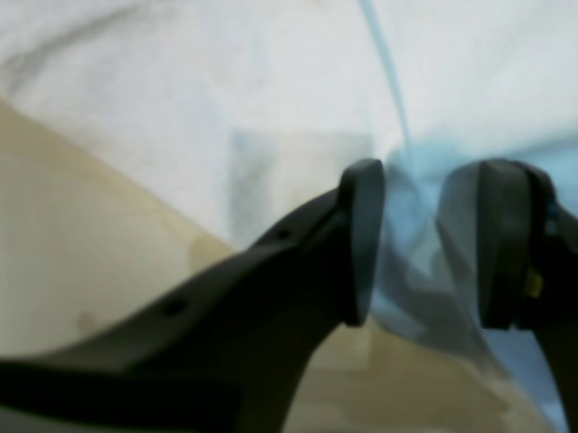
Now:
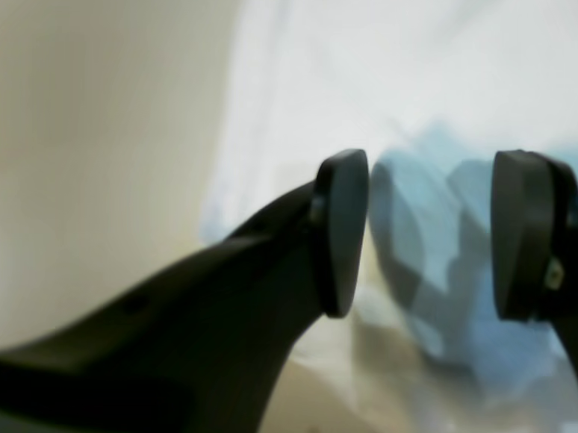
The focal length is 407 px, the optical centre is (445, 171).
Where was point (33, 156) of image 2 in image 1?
out of view
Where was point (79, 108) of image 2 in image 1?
out of view
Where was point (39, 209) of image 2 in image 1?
out of view
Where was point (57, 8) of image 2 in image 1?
out of view
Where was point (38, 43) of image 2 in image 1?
out of view
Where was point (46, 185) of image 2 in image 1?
out of view
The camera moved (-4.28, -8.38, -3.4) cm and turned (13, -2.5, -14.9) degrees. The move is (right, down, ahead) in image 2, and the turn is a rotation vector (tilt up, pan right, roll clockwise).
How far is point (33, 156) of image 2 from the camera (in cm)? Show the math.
Same point in image 1: out of view, so can't triangulate
Estimated depth ~ 17.9 cm
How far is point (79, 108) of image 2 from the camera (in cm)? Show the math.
Same point in image 1: out of view, so can't triangulate
Estimated depth ~ 17.4 cm
